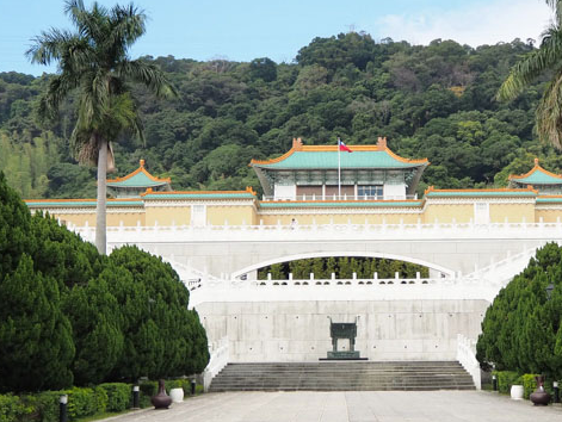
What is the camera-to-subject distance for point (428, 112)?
75.5 meters

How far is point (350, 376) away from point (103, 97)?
1275cm

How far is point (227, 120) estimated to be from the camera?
7719cm

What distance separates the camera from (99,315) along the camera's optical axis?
17.2 metres

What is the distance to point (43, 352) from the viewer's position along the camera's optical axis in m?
14.1

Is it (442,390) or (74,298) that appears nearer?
(74,298)

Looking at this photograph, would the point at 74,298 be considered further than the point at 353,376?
No

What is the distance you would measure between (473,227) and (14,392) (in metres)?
32.6

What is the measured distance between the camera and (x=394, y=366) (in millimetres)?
30457

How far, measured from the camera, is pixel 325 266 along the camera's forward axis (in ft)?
157

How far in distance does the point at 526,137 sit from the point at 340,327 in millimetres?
42188

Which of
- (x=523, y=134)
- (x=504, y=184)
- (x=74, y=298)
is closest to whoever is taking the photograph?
(x=74, y=298)

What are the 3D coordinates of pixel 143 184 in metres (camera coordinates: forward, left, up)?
(54.59, 8.64, 1.66)

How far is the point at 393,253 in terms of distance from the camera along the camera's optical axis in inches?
1705

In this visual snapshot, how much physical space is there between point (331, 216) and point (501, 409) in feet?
104

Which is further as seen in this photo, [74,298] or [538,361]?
[538,361]

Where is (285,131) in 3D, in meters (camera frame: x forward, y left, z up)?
(74.93, -0.48, 6.93)

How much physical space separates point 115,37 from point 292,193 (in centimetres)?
2997

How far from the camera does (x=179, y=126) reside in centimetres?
7725

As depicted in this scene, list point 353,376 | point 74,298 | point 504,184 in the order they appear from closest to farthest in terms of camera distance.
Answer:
point 74,298, point 353,376, point 504,184

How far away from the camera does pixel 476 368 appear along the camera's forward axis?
28106 mm

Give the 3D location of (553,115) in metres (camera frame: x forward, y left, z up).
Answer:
(23.50, -7.67, 2.72)

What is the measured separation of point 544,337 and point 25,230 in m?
11.9
